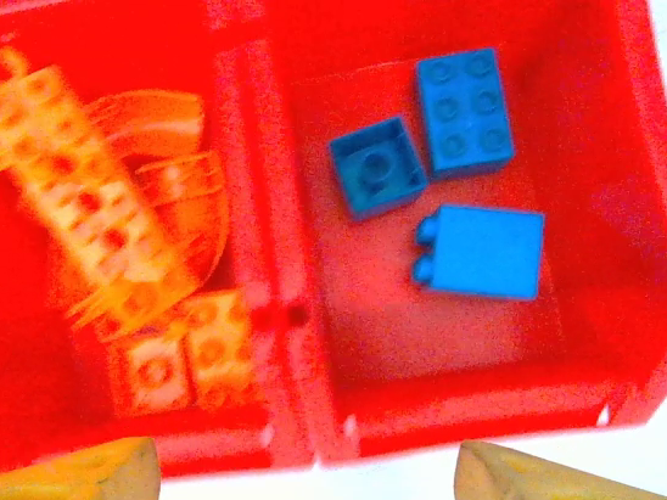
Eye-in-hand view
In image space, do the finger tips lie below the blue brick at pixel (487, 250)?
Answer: Yes
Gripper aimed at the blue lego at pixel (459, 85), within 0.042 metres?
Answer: No
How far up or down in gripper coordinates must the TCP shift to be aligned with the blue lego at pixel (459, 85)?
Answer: Up 0.060 metres
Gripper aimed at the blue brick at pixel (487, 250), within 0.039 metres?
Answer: No
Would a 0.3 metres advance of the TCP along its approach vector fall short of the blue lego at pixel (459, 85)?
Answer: No
